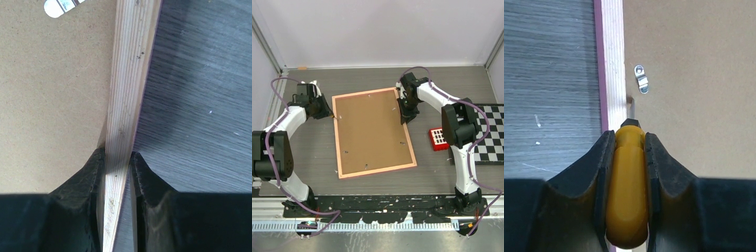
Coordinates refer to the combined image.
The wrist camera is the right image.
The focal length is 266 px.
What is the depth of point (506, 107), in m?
0.189
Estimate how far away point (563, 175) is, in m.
0.086
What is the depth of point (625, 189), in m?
0.093
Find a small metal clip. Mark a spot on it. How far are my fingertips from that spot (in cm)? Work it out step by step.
Where the fingertips would meet: at (628, 138), depth ≈ 14.9 cm
Small metal clip: at (642, 79), depth ≈ 21.5 cm
Forward = object depth - fingertip depth = 21.5 - 14.9 = 6.6 cm
Right of the fingertips ≈ 1.0 cm
Down from the fingertips ≈ -4.0 cm
Straight-line distance = √(forward² + right² + down²) = √(6.6² + 1.0² + (-4.0)²) = 7.8 cm
